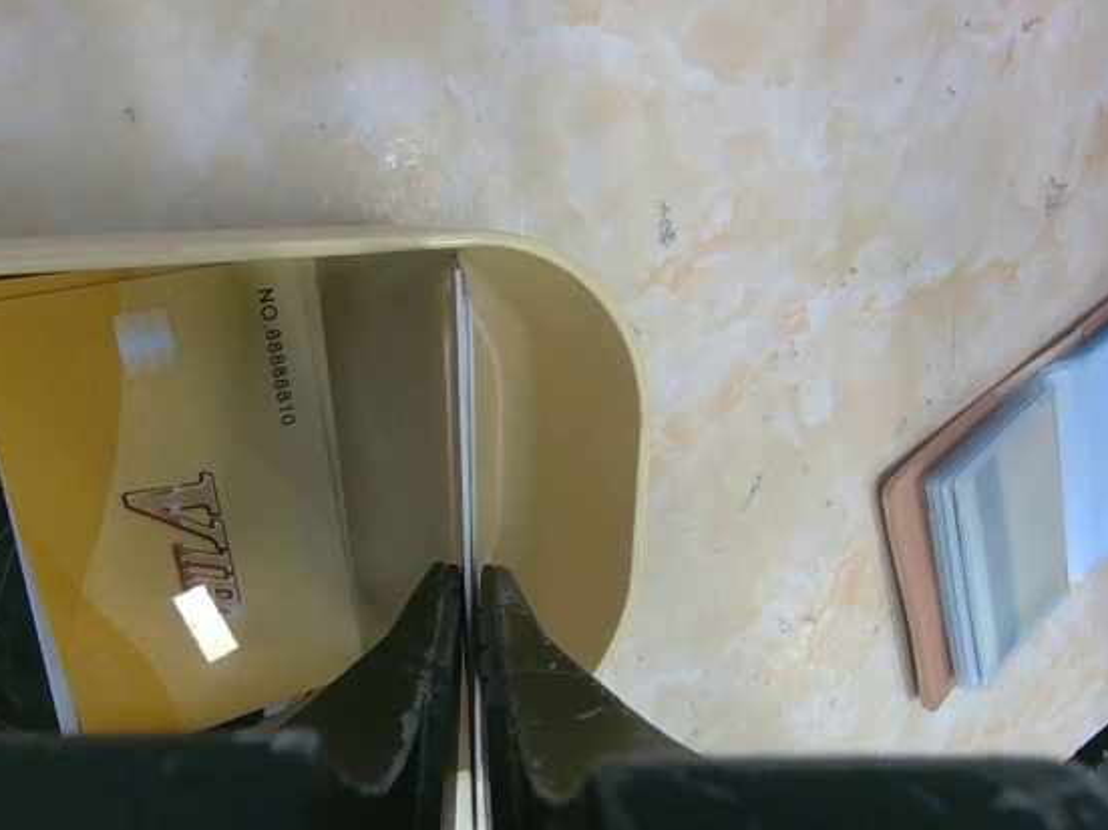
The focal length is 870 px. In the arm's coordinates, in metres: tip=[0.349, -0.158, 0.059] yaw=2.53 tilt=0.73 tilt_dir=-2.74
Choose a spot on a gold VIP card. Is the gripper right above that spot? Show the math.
Gold VIP card: at (145, 376)
Where the gripper would land: (377, 512)
Error right in the image: about -0.047 m
Error up in the image: about 0.036 m
Image right, in the arm's axes = (cos(yaw), sin(yaw)) = (cos(2.53), sin(2.53)) = (-0.819, 0.574)
Image up, in the arm's axes = (-sin(yaw), cos(yaw)) = (-0.574, -0.819)
Move = error right * image right + error up * image up = -0.047 * (-0.819, 0.574) + 0.036 * (-0.574, -0.819) = (0.018, -0.056) m
Target = tip + move = (0.349, -0.158) + (0.018, -0.056) = (0.367, -0.214) m
Length of the move = sqrt(0.018^2 + (-0.056)^2) = 0.059 m
Lined up (within 0.02 m)? 0.059 >= 0.02, so no
